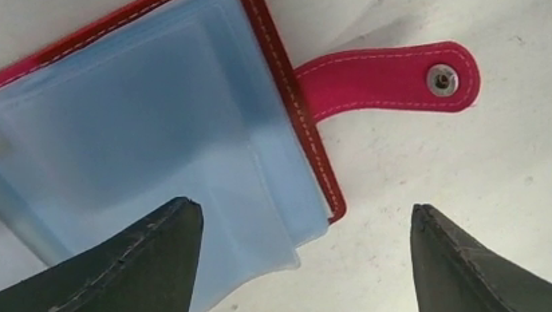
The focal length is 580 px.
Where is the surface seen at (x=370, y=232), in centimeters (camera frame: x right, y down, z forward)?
(3.8, 3.1, 23.1)

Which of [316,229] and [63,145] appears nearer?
[63,145]

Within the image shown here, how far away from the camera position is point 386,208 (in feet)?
0.747

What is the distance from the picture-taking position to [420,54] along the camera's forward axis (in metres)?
0.164

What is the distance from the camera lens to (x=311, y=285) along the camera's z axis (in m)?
0.232

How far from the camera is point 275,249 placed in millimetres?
200

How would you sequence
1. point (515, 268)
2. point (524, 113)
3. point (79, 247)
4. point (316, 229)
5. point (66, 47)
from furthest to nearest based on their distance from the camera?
point (524, 113), point (316, 229), point (79, 247), point (66, 47), point (515, 268)

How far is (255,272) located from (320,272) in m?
0.038

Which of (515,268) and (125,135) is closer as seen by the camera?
(515,268)

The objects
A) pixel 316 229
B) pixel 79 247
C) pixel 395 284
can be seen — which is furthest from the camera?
pixel 395 284

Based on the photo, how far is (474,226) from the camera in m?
0.258

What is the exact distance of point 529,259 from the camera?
11.53 inches

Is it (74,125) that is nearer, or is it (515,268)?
(515,268)

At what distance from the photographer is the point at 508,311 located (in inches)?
3.03

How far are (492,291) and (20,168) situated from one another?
121 millimetres

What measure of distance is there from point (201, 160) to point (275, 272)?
0.225 feet

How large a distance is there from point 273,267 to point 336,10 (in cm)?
9.0

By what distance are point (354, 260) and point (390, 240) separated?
17 mm

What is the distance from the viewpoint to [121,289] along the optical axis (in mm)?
98

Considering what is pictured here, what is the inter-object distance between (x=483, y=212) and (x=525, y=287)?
0.176 meters

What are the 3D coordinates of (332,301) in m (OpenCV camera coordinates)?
(0.024, 0.061, 0.243)

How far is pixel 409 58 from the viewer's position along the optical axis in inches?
6.52

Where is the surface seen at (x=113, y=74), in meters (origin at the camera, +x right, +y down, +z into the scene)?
(-0.040, -0.020, 0.148)
